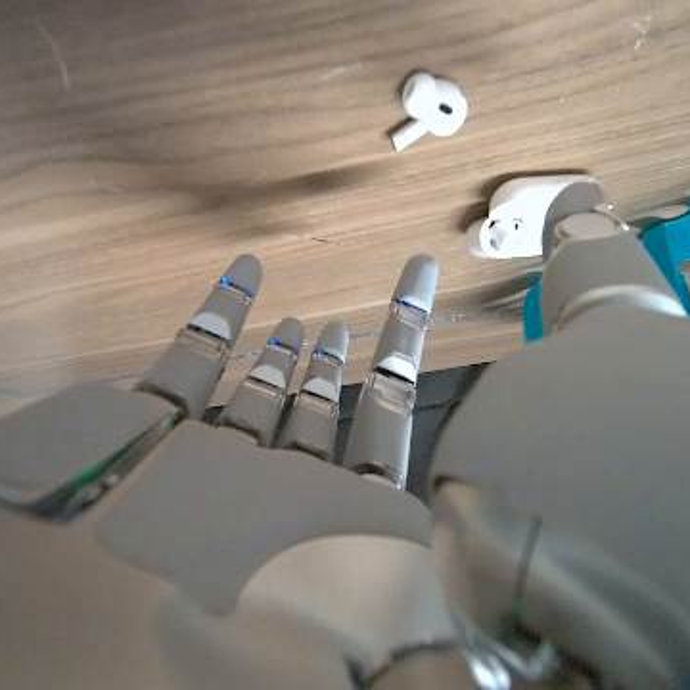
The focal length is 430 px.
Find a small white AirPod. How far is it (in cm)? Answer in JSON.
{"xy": [430, 106], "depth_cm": 15.4}
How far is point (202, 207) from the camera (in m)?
0.20
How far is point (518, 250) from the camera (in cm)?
23.0
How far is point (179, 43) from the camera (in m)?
0.13
